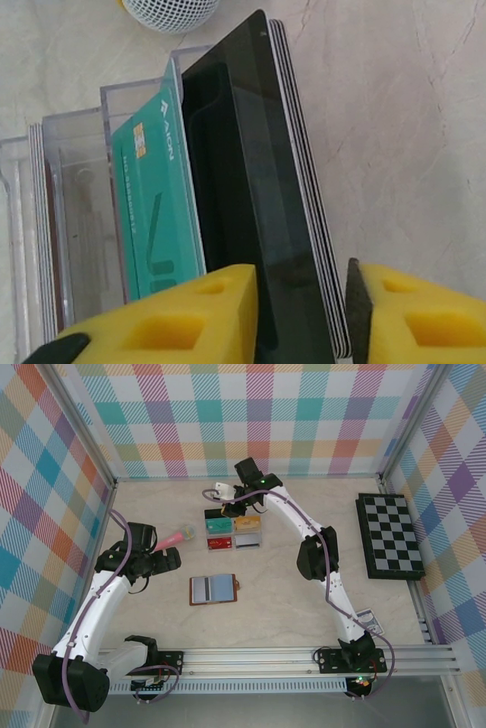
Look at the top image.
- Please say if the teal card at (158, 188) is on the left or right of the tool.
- That's left.
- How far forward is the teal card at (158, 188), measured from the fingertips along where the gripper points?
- Roughly 1.7 inches ahead of the tips.
